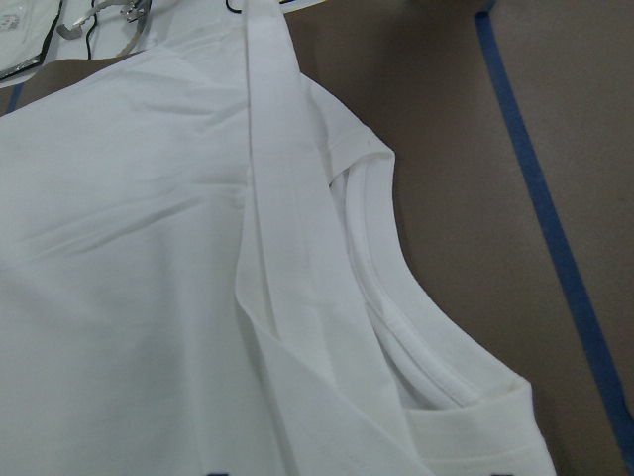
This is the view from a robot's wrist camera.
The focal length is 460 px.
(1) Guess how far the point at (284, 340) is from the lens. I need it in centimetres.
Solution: ~24.3 cm.
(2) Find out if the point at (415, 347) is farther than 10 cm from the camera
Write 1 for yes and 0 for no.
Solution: 1
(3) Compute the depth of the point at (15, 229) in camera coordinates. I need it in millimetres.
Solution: ~322 mm.
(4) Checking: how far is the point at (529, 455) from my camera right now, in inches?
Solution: ~7.5 in.
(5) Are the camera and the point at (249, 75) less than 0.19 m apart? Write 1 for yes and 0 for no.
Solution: 0
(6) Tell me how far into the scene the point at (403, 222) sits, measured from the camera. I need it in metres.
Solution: ~0.261 m.
